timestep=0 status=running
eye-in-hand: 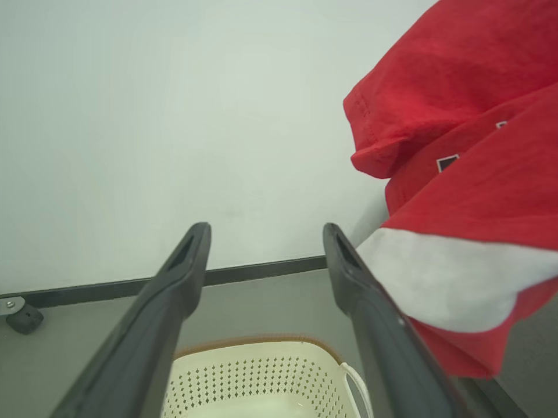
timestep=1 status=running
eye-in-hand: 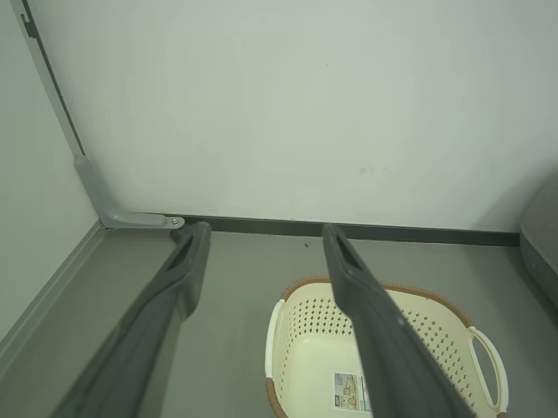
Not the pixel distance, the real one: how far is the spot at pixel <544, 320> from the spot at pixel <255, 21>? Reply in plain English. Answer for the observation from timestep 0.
Just about 634 mm.
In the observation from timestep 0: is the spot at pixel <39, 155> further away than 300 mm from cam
yes
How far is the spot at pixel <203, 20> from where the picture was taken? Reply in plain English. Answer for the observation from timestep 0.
About 439 mm.
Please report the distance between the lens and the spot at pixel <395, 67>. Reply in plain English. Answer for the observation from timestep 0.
Its depth is about 187 mm.
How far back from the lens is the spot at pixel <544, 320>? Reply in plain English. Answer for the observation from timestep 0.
Maybe 409 mm.
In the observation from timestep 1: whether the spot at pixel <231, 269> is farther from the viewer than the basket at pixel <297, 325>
yes
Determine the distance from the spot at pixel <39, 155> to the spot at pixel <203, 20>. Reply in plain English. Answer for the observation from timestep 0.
Close to 352 mm.
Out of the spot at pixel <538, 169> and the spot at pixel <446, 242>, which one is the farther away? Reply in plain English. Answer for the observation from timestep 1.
The spot at pixel <446, 242> is the more distant one.
